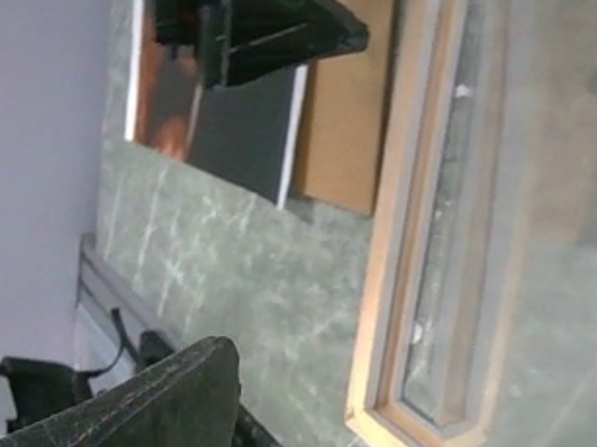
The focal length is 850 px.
Compute the depth difference, the spot at pixel x=43, y=220 minus the spot at pixel x=321, y=14. Measure in centimetres. Just the number.
Answer:
49.3
Could you work out the distance between the spot at pixel x=18, y=245 and the spot at pixel x=321, y=14 in centimetres? Just the number.
Answer:
57.3
What's the distance from my viewpoint to the spot at pixel x=18, y=245 in centimetres? Just the number.
Answer:
88.4
From this vantage point, how far off is the spot at pixel x=53, y=238 in centimetres? Just the number.
Answer:
90.1
Give the 3D distance separating the spot at pixel x=389, y=140 and the spot at pixel x=53, y=238. Measure in centimetres. Just the number.
Answer:
54.2
Please tell me the depth of the spot at pixel x=389, y=140 as seen from the camera. Measure in centimetres. Just the number.
Answer:
44.4
Please report the distance between the lens and the spot at pixel x=72, y=269. Measure in centimetres. Just the number.
Answer:
92.3
Distance of the spot at pixel x=43, y=220 relative to the spot at pixel x=366, y=286 in centimetres? Just the number.
Answer:
52.1
